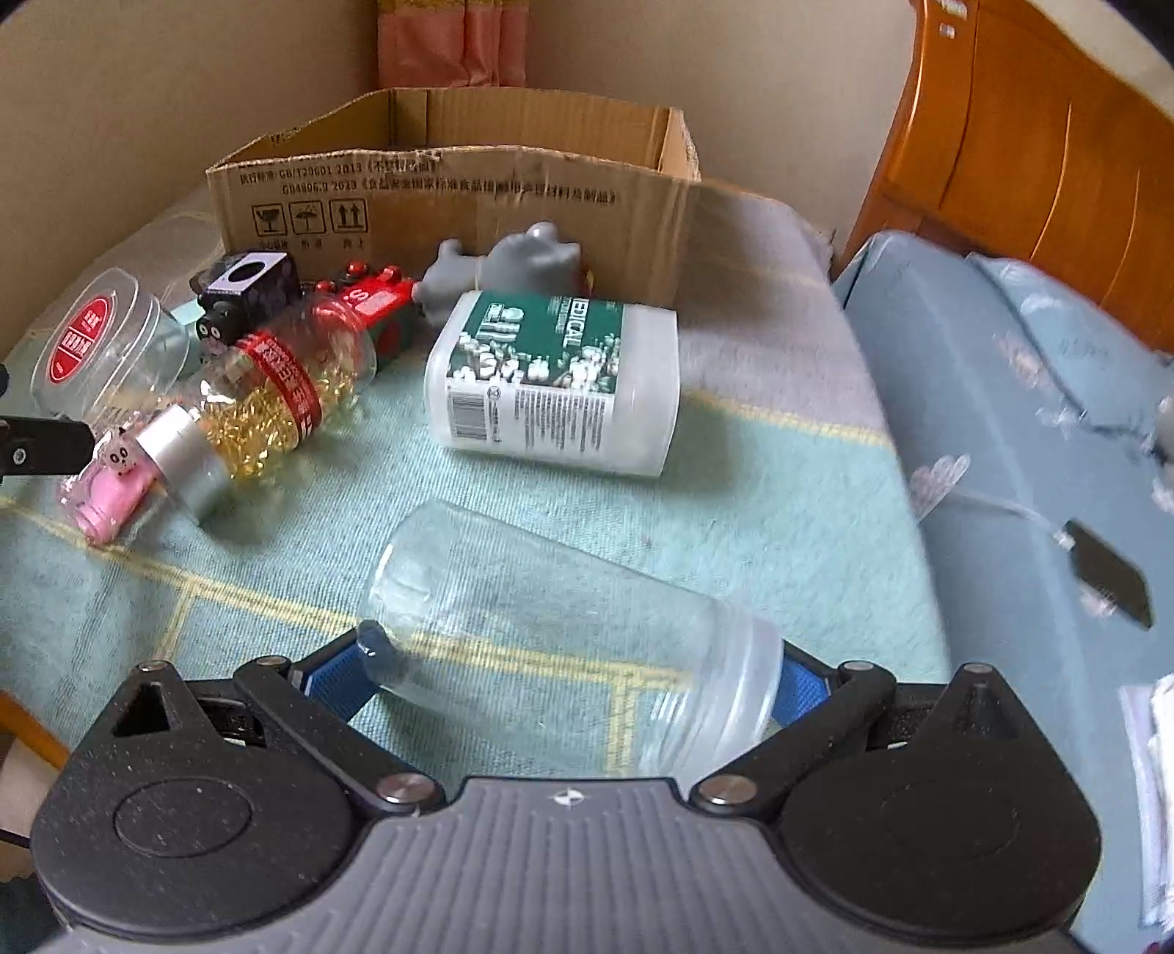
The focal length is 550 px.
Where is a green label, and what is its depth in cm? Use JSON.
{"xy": [515, 339], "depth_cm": 17.4}
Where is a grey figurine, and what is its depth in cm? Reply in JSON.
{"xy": [532, 260], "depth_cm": 19.6}
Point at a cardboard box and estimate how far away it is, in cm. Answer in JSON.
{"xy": [393, 173], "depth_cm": 20.4}
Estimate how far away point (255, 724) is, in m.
0.078
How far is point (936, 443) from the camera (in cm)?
54.5
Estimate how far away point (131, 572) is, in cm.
14.8
